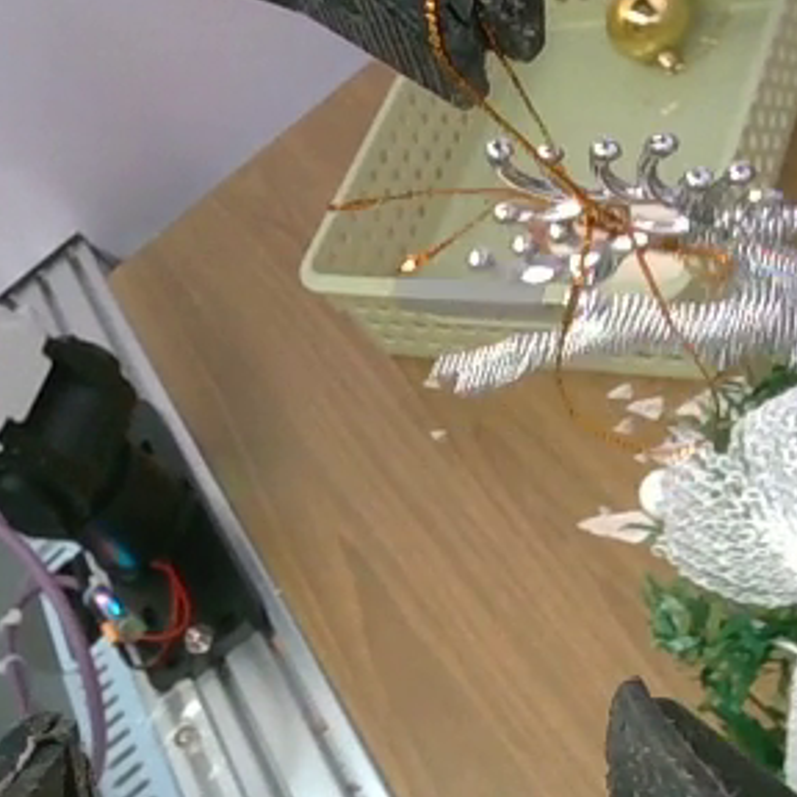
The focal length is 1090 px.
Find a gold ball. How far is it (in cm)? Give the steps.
Location: (651, 15)
Edge pixels: (607, 12), (688, 32)
Apparent span = √((688 − 607)² + (32 − 12)²) = 83 px
Actual span ≈ 4.8 cm
Distance = focal length × actual span / apparent span = 1090 × 4.8 / 83 = 63.0 cm
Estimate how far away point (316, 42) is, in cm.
83.7
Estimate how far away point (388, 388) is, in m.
0.60
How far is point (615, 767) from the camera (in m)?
0.10
